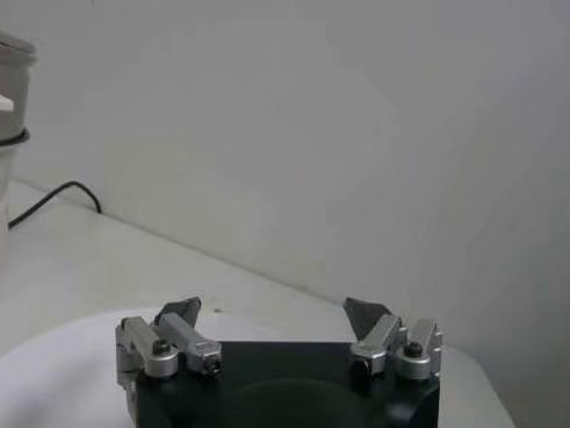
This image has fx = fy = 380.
Compute the depth of the flat white plate at pixel (x=33, y=379) in camera coordinates. Report lengths in inches. Answer in a sentence.
The distance between the lens and the flat white plate at pixel (x=33, y=379) is 9.5 in.

Do you think the point at (x=174, y=136) or the point at (x=210, y=409) is closer to the camera? Answer in a sentence.
Measured from the camera, the closer of the point at (x=174, y=136) and the point at (x=210, y=409) is the point at (x=210, y=409).

Which one is more distant from the lens: the point at (x=217, y=142) or the point at (x=351, y=350)? Answer in a sentence.
Between the point at (x=217, y=142) and the point at (x=351, y=350), the greater distance from the camera belongs to the point at (x=217, y=142).

Which one is closer to the lens, the point at (x=106, y=318) or the point at (x=268, y=148), in this image? Answer in a sentence.
Looking at the point at (x=106, y=318) and the point at (x=268, y=148), what sits nearer the lens is the point at (x=106, y=318).

